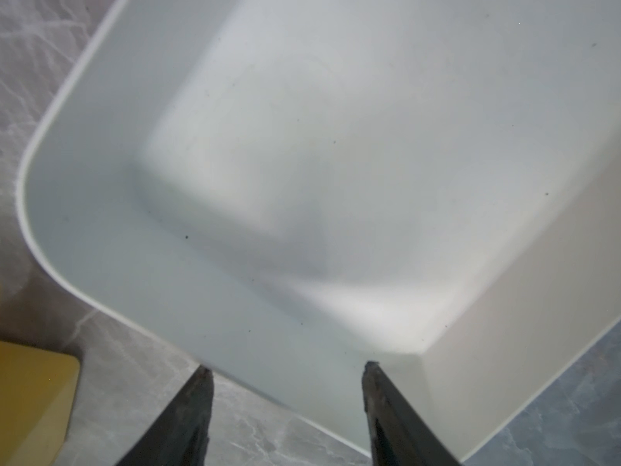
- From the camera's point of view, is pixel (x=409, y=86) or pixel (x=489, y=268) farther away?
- Pixel (x=489, y=268)
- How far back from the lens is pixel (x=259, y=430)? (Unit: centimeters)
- Around 15.1cm
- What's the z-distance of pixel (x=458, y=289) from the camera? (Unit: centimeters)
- Around 14.6cm
